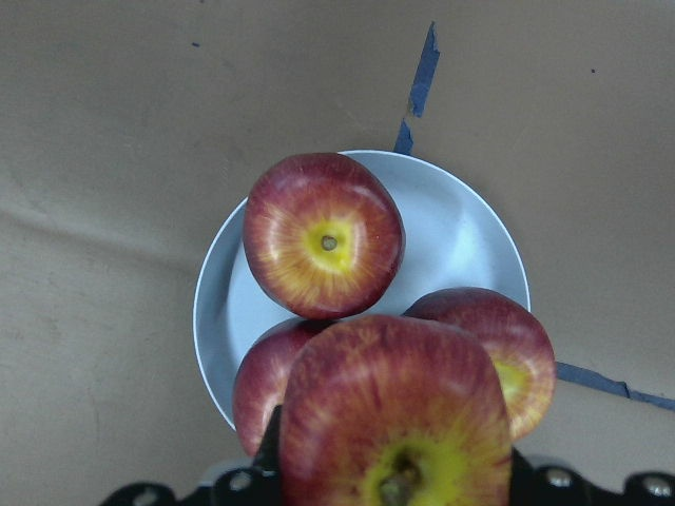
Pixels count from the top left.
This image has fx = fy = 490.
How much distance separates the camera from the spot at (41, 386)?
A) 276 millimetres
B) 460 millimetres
A)
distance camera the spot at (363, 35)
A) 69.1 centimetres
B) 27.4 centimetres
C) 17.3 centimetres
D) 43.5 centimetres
B)
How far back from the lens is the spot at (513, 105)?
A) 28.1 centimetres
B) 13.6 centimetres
A)
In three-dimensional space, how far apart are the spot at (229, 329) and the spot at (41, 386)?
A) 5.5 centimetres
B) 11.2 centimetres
B)
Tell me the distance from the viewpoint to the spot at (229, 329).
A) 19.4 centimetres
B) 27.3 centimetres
B)
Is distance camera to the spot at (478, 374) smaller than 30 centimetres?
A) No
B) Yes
B)
